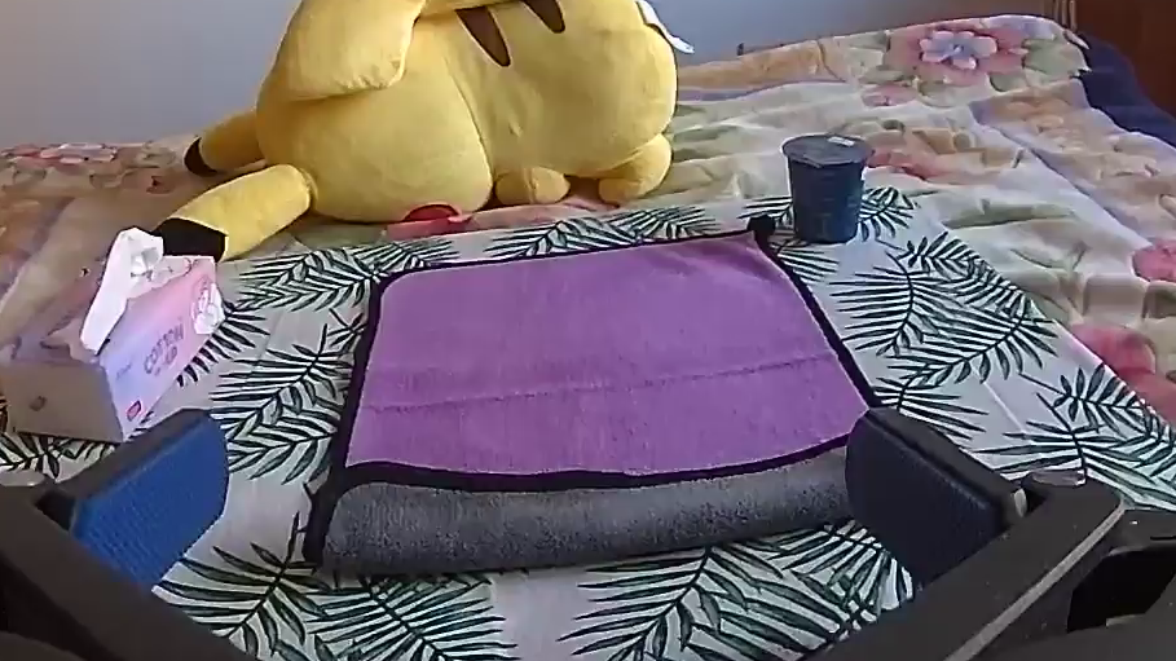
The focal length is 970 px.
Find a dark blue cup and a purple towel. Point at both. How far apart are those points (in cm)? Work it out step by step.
Dark blue cup: at (820, 186), depth ≈ 68.1 cm
Purple towel: at (600, 348), depth ≈ 57.7 cm
Difference across the image ≈ 19.3 cm
Depth difference = 68.1 − 57.7 = 10.4 cm
Total distance = √(difference across the image² + depth difference²) = √(19.3² + 10.4²) = 21.9 cm
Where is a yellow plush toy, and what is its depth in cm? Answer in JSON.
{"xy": [457, 113], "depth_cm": 84.6}
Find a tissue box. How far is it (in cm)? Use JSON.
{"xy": [114, 355], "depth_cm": 50.8}
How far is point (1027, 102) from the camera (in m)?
0.999
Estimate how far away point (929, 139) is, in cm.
92.6
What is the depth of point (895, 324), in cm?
57.6
